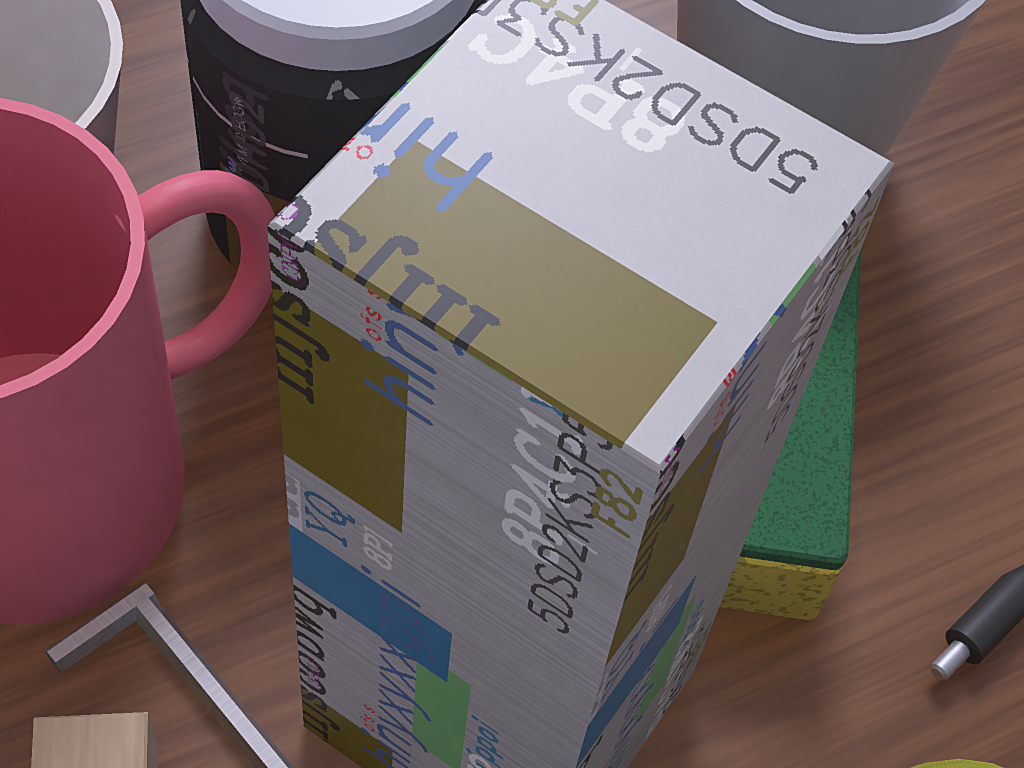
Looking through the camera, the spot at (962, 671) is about four hundred ninety-three millimetres away.
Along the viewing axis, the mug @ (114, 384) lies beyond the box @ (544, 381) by one hundred forty millimetres.
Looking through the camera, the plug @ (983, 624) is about four hundred eighty-seven millimetres away.
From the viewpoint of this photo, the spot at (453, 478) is three hundred fourteen millimetres away.
